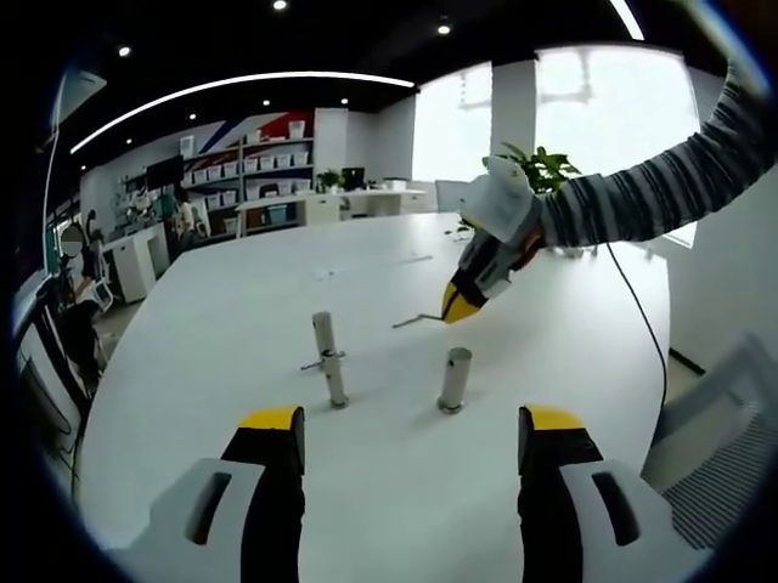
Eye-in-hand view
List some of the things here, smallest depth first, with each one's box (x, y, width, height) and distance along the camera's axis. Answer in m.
- white desk: [80, 214, 583, 369]; 0.196 m
- silver metal cylinder: [321, 350, 28, 59]; 0.197 m
- silver metal cylinder: [438, 347, 35, 67]; 0.217 m
- white desk: [236, 189, 189, 49]; 2.612 m
- green potted plant: [316, 169, 28, 24]; 3.015 m
- white storage bin: [207, 164, 14, 17]; 3.425 m
- white storage bin: [205, 193, 16, 18]; 3.645 m
- white storage bin: [243, 158, 15, 16]; 3.721 m
- white storage bin: [221, 189, 16, 17]; 3.780 m
- white storage bin: [289, 120, 16, 20]; 3.936 m
- white storage bin: [246, 185, 14, 17]; 3.992 m
- white storage bin: [276, 154, 16, 14]; 4.038 m
- white storage bin: [293, 151, 16, 15]; 4.192 m
- white storage bin: [293, 180, 18, 13]; 4.382 m

